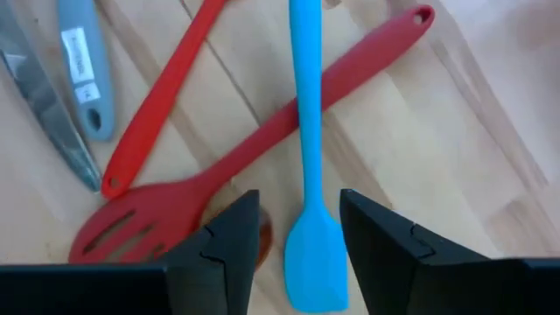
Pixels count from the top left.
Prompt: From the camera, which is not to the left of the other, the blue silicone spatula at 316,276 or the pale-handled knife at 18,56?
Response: the blue silicone spatula

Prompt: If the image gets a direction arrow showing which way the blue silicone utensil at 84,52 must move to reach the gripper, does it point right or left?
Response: right

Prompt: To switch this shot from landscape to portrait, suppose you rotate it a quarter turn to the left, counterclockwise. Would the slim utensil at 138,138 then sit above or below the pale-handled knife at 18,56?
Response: above

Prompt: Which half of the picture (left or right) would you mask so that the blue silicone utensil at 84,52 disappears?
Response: left

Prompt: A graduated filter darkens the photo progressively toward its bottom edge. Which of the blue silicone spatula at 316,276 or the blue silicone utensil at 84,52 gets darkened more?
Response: the blue silicone spatula

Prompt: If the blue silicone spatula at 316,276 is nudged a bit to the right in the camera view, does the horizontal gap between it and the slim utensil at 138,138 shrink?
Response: no

